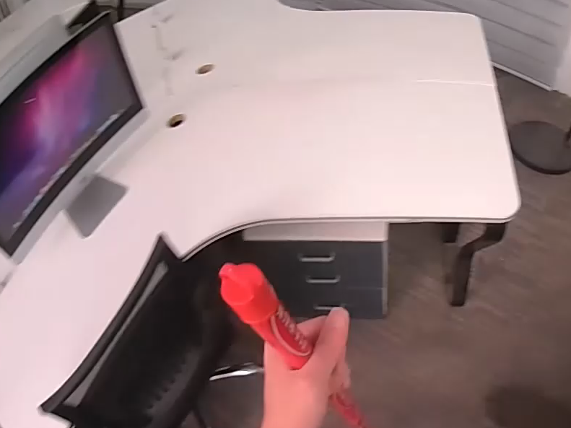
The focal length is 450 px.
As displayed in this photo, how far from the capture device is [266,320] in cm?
24.3

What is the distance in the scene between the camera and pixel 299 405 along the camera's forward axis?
298 mm

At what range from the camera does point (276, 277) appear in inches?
63.15

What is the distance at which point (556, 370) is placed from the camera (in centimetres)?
127.9

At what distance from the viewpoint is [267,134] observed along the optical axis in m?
1.19

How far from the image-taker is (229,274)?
0.22 meters

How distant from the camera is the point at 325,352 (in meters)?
0.30

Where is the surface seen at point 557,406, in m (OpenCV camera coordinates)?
(0.888, 0.644, 1.181)

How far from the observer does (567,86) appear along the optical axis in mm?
2080

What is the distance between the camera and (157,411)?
0.97 metres
